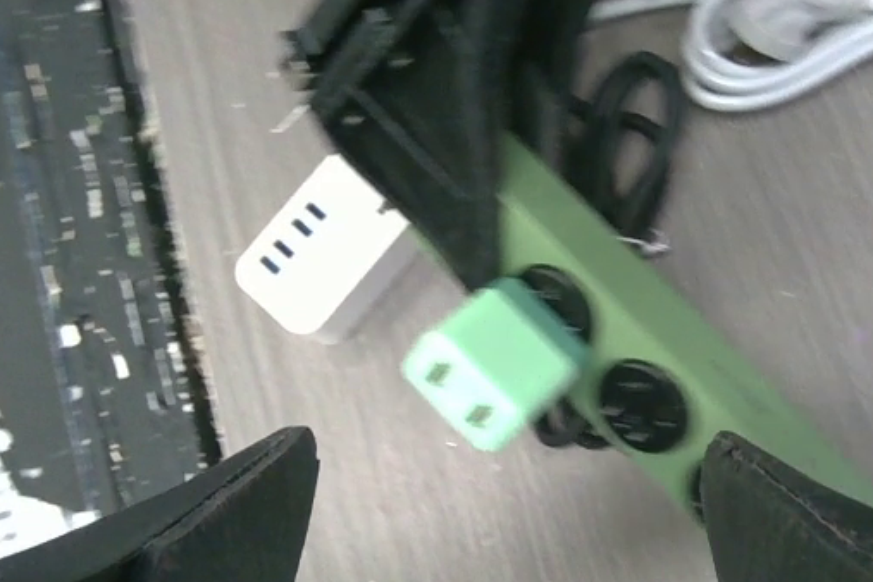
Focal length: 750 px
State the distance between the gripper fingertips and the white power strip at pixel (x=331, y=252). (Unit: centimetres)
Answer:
approx. 20.1 cm
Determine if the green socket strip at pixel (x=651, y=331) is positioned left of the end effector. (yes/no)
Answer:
no
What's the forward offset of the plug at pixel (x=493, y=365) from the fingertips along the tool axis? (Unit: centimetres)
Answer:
approx. 5.7 cm
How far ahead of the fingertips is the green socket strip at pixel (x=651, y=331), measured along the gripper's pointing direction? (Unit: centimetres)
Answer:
approx. 7.6 cm
